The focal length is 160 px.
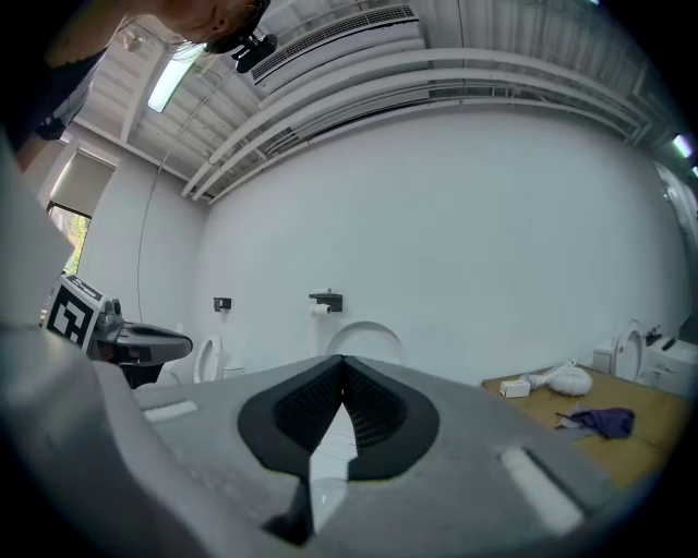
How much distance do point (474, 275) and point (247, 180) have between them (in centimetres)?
236.9

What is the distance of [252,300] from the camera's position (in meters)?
1.194

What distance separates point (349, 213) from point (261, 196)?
1039 millimetres

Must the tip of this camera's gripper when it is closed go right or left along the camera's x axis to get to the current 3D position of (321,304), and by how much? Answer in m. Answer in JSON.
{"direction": "left", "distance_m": 0.129}

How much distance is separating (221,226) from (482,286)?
8.042ft

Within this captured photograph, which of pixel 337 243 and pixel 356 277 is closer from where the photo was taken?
pixel 356 277

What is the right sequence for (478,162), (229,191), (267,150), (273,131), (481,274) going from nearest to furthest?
(481,274) → (478,162) → (273,131) → (267,150) → (229,191)

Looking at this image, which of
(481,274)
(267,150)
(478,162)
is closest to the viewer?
(481,274)

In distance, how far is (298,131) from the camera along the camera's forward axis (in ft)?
3.794

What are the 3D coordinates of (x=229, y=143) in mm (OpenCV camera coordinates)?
(-1085, -1245, 1075)

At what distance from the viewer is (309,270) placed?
1037mm

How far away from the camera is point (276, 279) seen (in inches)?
44.53

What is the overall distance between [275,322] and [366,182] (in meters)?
1.127

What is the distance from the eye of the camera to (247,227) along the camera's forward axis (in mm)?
1415

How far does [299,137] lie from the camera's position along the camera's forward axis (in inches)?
48.35

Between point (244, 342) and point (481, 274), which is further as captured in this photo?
point (244, 342)

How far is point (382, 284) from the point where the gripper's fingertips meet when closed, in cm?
76.6

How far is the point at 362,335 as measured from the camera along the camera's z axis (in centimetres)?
65.1

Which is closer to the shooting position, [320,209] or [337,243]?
[337,243]

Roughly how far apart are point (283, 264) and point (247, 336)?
0.654m

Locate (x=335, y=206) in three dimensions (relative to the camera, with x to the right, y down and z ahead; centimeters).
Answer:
(-8.1, -48.1, 105.6)

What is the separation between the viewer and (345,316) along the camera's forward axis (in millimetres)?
893

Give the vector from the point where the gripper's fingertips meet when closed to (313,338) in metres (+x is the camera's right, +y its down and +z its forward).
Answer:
(-0.194, 0.304, 0.832)

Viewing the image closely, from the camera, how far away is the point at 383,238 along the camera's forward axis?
89.3 centimetres

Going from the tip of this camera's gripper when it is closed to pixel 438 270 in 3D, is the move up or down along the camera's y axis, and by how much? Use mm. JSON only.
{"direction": "up", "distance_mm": 89}

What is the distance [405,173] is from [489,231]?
60.1 centimetres

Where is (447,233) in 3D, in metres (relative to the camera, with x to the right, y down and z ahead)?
(0.518, -0.230, 0.765)
